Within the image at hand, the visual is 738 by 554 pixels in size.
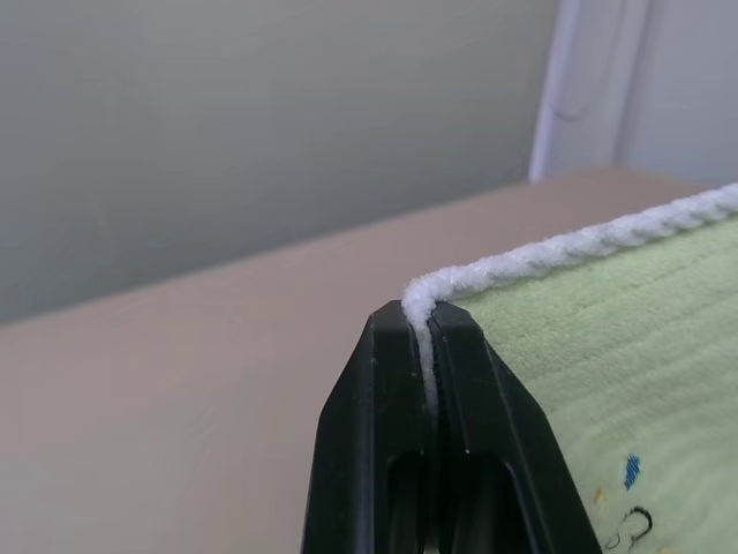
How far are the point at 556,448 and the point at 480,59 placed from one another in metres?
0.905

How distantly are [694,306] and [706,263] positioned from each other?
0.011m

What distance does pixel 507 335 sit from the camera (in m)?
0.099

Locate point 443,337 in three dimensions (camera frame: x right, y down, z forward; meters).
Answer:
(0.013, 0.010, 0.077)

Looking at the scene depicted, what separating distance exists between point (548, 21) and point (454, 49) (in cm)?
23.9

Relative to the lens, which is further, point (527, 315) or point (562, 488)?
point (527, 315)

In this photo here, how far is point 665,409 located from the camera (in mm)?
114

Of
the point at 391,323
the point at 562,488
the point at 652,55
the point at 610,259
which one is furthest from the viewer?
the point at 652,55

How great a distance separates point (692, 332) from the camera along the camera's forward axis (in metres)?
0.113

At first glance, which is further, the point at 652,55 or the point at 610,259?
the point at 652,55

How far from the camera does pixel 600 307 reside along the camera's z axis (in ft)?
0.347

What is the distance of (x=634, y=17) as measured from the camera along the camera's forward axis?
82.3 cm

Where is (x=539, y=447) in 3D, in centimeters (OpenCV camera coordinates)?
(2.3, 2.3, 6.1)

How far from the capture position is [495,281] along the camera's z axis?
9.4 cm

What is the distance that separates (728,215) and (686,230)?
0.014 meters

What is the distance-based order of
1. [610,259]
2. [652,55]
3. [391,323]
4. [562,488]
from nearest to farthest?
[562,488]
[391,323]
[610,259]
[652,55]

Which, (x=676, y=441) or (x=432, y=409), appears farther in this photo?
(x=676, y=441)

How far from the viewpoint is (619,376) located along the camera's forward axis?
109 mm

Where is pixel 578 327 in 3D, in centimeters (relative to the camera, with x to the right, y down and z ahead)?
(4.8, 1.1, 10.3)

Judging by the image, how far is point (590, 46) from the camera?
2.902 feet

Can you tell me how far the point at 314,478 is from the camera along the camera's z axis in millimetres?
58

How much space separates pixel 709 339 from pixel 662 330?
0.016m

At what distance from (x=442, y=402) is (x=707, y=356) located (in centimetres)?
8.8
